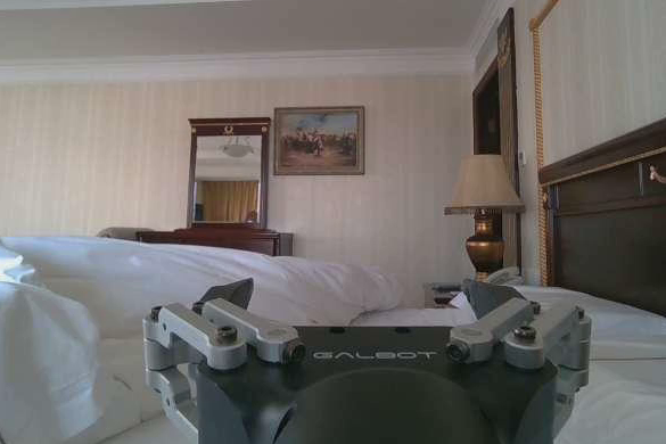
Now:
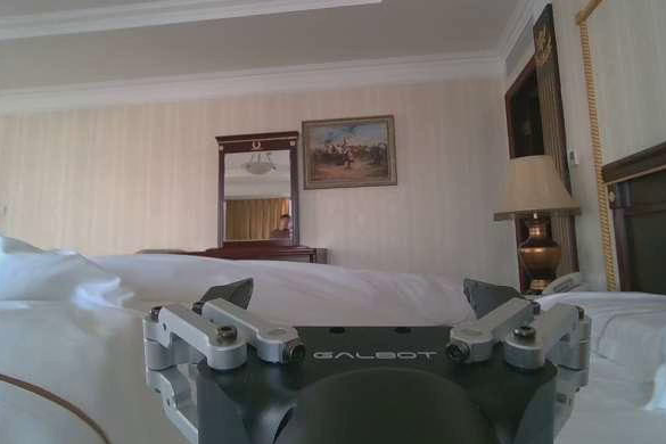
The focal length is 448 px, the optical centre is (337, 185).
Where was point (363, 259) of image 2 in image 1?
[328, 245]
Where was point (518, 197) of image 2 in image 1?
[467, 193]
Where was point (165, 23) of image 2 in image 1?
[138, 4]
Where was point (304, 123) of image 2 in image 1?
[277, 110]
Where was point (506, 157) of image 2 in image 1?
[470, 153]
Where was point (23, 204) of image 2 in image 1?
out of view
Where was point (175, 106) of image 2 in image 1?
[150, 87]
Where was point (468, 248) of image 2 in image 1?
[429, 239]
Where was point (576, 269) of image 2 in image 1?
[518, 263]
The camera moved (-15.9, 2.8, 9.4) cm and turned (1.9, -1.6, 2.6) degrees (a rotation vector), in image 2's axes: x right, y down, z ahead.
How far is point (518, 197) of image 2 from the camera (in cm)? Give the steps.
In image 1: (467, 193)
Lens distortion: small
Without the rotation = (467, 193) rotated by (-1.9, 1.6, -2.6) degrees = (481, 202)
Parallax in x = 481 - 518 = -37 px
Pixels from centre = 481 - 337 = 144 px
Depth = (focal length * move right - pixels from centre * move ahead) / parallax = (448 * (-15.9) - 144 * 9.4) / (-37) = (-7123.2 - 1353.6) / (-37) = -8476.8 / (-37) = 229.1 cm
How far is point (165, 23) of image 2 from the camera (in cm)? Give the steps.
In image 1: (138, 4)
Lens distortion: small
Without the rotation = (138, 4) rotated by (-1.9, 1.6, -2.6) degrees = (148, 32)
Parallax in x = 148 - 165 = -17 px
Pixels from centre = 148 - 337 = -189 px
Depth = (focal length * move right - pixels from centre * move ahead) / parallax = (448 * (-15.9) - (-189) * 9.4) / (-17) = (-7123.2 - (-1776.6)) / (-17) = -5346.6 / (-17) = 314.5 cm
